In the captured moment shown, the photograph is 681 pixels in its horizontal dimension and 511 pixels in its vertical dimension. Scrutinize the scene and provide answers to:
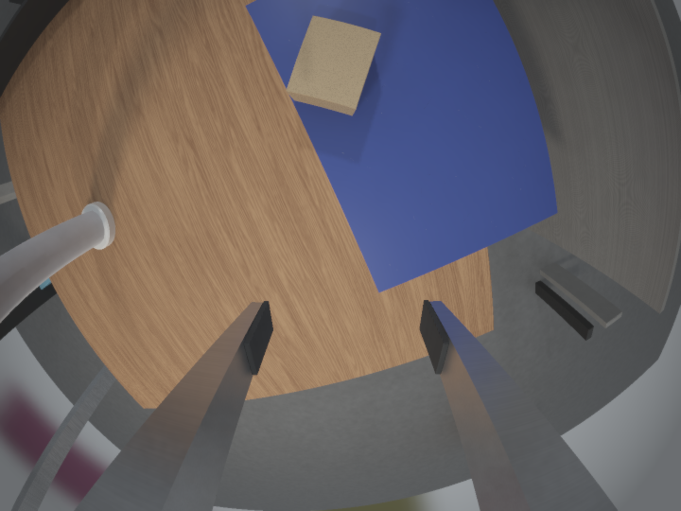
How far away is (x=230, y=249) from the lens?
1.357ft

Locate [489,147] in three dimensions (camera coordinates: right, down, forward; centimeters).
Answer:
(22.8, -16.6, 35.9)

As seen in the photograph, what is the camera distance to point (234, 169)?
0.367 metres

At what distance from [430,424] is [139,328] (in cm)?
234.4

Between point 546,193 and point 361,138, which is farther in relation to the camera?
point 546,193

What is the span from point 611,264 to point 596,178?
0.674 feet

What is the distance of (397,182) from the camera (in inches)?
14.97

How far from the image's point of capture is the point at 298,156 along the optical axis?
36.4 cm

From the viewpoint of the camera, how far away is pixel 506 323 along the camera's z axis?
159.4 cm

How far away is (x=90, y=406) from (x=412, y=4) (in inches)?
57.80

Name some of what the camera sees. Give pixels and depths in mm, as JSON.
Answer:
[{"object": "box", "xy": [333, 64], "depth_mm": 259}]

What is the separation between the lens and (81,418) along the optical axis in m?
0.568

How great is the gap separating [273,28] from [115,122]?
304 millimetres

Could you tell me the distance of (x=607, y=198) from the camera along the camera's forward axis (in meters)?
0.393

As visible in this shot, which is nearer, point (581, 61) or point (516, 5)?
point (581, 61)

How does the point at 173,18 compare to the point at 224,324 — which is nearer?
the point at 173,18

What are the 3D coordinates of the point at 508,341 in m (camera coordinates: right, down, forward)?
(1.200, 0.612, 1.660)

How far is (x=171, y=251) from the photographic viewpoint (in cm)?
41.2
